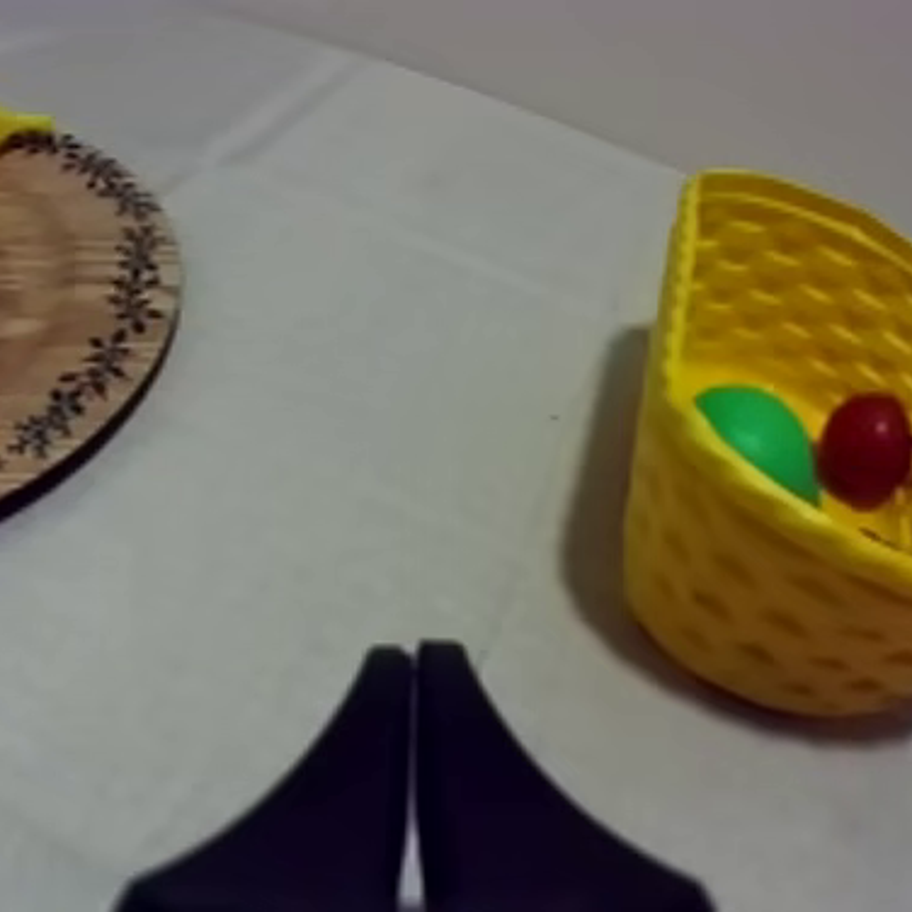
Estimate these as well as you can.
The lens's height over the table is 269 mm.
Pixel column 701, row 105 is 51 mm above the table.
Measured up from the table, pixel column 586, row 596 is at 0 mm.
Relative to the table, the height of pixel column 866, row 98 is 105 mm.
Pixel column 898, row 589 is 97 mm above the table.
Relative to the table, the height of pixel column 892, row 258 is 96 mm.
